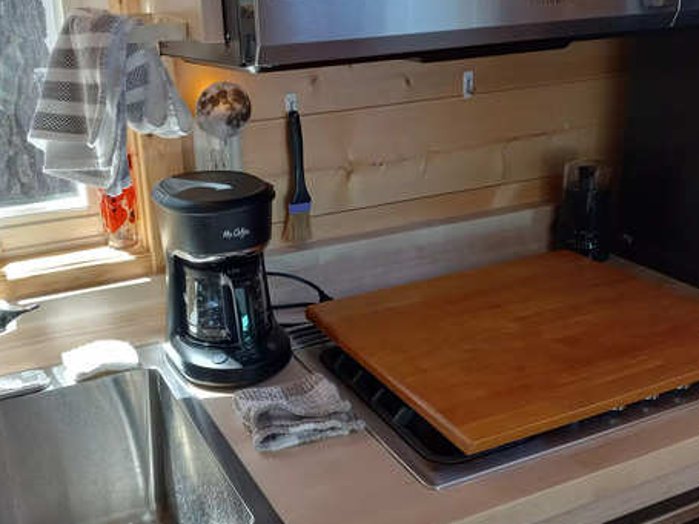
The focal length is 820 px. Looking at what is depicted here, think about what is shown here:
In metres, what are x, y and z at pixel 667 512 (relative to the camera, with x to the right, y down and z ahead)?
(0.36, 0.28, 0.94)

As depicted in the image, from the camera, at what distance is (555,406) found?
93cm

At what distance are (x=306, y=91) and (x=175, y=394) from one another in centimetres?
49

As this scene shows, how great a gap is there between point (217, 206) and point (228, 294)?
0.39ft

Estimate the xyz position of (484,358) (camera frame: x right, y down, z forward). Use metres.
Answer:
(0.17, 0.12, 1.04)

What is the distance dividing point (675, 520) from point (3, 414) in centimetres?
83

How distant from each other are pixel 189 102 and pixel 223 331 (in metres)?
0.34

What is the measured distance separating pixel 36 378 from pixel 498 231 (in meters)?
0.79

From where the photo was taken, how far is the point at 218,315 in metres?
1.04

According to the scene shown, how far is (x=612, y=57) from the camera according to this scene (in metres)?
1.48

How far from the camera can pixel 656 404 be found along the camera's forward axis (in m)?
0.99

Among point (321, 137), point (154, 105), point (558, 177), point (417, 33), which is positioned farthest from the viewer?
point (558, 177)

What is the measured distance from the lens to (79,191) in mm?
1242

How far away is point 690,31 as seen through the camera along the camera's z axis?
1.24 meters

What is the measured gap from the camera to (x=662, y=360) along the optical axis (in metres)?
1.03

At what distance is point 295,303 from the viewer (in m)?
1.27

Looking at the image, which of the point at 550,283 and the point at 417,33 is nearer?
the point at 417,33

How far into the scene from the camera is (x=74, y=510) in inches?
42.6

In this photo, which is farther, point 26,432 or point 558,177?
point 558,177

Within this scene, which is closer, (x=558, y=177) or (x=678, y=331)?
(x=678, y=331)

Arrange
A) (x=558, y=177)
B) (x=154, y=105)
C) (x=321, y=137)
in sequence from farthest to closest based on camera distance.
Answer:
1. (x=558, y=177)
2. (x=321, y=137)
3. (x=154, y=105)

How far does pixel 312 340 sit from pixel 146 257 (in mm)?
279

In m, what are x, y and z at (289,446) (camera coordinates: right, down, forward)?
(-0.07, 0.21, 0.92)
